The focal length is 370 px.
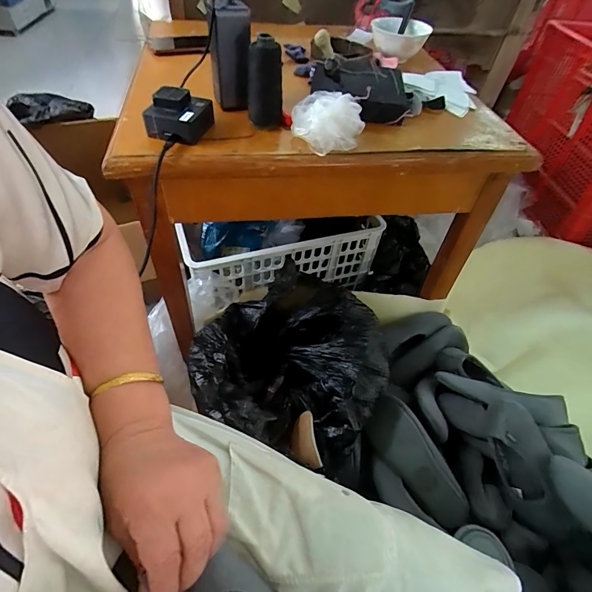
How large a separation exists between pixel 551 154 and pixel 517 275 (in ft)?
1.70

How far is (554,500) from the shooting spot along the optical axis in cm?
60.4

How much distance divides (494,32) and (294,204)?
1.03 m

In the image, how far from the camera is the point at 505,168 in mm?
577

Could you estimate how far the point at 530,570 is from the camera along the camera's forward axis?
579 mm

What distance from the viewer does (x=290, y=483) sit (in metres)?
0.35

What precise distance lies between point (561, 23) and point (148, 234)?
7.373 ft

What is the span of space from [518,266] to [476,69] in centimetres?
65.0

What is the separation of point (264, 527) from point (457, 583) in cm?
17.1

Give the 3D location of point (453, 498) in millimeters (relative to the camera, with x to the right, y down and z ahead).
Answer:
(262, 337, 616)

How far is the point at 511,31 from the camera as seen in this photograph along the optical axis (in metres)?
1.07

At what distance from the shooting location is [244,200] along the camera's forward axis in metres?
0.56

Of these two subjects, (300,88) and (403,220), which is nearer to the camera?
(300,88)

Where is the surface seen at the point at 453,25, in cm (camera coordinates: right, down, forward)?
(45.1, -77.5, 106.0)

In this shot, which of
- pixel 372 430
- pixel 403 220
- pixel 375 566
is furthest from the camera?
pixel 403 220

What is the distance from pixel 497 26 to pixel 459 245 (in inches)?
32.87

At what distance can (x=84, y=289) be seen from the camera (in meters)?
0.32

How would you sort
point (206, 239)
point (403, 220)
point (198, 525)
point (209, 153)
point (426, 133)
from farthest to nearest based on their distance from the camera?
point (403, 220)
point (206, 239)
point (426, 133)
point (209, 153)
point (198, 525)

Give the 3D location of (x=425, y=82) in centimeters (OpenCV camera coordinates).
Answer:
(26.5, -43.5, 75.5)

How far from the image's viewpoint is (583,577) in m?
0.55

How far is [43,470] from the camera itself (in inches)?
7.99

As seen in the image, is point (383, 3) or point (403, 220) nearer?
point (383, 3)

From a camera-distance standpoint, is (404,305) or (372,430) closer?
(372,430)
